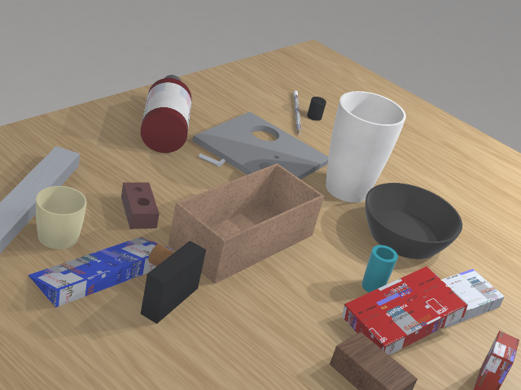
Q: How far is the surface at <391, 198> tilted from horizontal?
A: roughly 66°
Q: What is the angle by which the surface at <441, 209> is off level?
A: roughly 72°
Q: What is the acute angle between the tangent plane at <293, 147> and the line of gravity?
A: roughly 90°
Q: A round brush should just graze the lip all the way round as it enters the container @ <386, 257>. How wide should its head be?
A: roughly 2.2 cm
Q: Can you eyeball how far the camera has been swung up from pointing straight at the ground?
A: roughly 57°
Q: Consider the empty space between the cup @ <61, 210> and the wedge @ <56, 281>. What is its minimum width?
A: roughly 2.0 cm
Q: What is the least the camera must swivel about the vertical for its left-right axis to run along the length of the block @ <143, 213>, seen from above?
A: roughly 73°
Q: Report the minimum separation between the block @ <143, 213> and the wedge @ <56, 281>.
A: roughly 1.5 cm
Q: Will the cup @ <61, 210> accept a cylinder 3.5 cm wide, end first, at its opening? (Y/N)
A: Y
